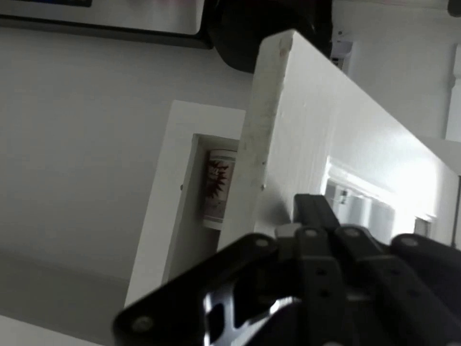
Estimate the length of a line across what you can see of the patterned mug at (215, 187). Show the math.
True size ≈ 11.3 cm
Opposite edges: (208, 227), (223, 149)
Size in pixels = √((223 - 208)² + (227 - 149)²) = 79 px
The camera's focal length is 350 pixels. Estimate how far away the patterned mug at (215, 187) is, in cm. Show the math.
Distance from the camera = focal length · true size / size in pixels = 350 · 11.3 / 79 = 50.1 cm
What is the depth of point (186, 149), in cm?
43.2
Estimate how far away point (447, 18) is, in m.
0.71
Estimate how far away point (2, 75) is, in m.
0.84
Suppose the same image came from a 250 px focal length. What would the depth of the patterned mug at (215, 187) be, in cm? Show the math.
Distance from the camera = focal length · true size / size in pixels = 250 · 11.3 / 79 = 35.8 cm
